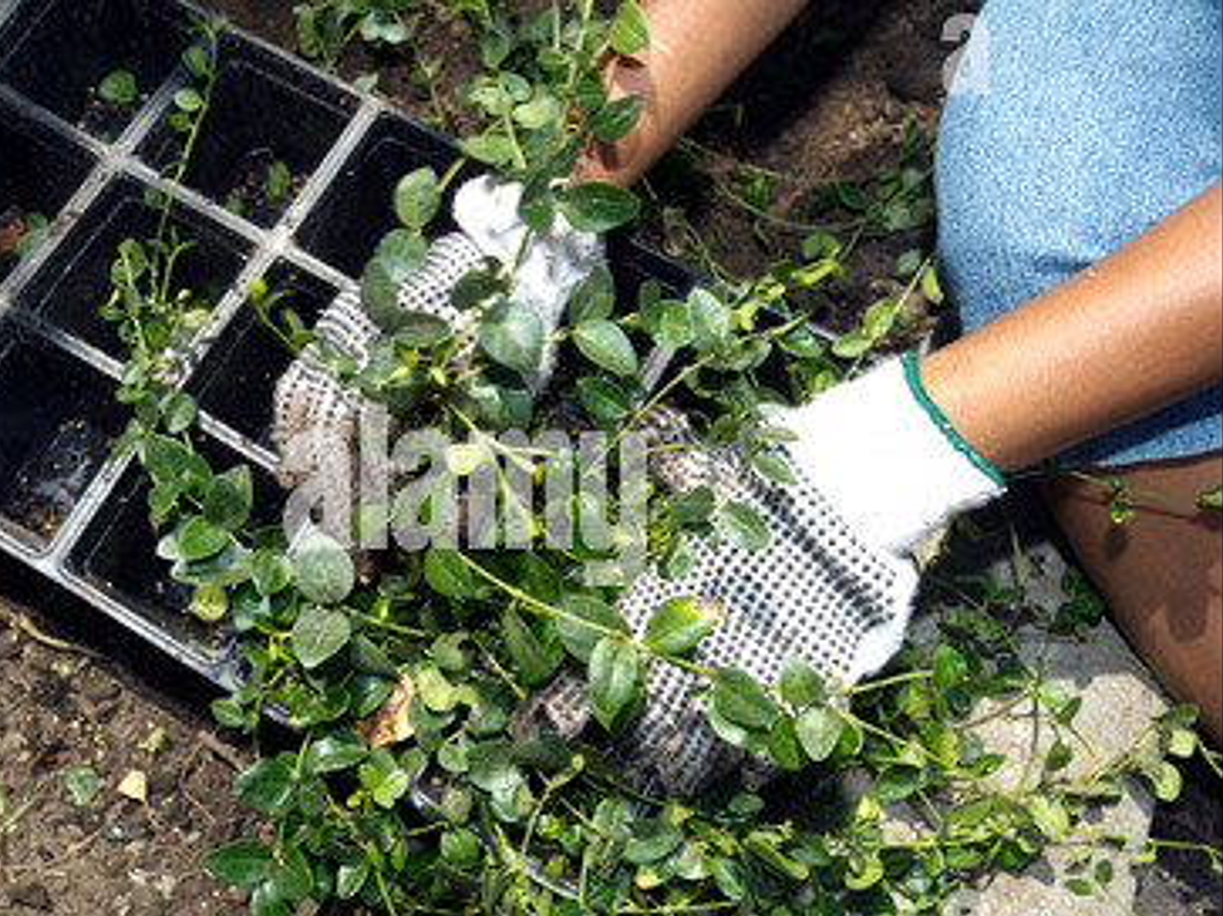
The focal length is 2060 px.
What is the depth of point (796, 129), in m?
0.871
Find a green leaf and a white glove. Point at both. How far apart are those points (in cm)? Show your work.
Green leaf: at (614, 681), depth: about 65.3 cm
White glove: at (796, 574), depth: about 73.2 cm
Gap in the image plane: about 7.7 cm
Depth gap = 73.2 - 65.3 = 7.9 cm
Total distance = sqrt(gap in the image plane^2 + depth gap^2) = sqrt(7.7^2 + 7.9^2) = 11.0 cm
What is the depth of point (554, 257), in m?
0.748
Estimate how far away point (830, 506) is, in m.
0.723
